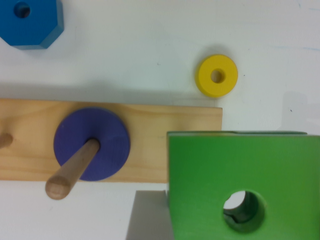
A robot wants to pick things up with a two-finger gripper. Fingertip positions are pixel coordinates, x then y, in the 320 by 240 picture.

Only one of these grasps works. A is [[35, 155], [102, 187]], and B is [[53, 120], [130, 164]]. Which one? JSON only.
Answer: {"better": "A", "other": "misses"}

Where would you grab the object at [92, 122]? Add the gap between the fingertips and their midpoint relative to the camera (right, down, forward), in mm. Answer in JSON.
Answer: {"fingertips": [[39, 163], [88, 195]], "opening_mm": 36, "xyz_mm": [-61, 38, 195]}

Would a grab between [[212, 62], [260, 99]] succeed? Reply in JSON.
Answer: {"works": false, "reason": "finger_hits_object"}

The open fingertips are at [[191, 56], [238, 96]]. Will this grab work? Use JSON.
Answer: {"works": true}

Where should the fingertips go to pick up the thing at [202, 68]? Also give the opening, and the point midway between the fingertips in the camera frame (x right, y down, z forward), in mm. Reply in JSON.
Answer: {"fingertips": [[206, 47], [223, 105]], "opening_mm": 68, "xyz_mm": [62, -49, 351]}

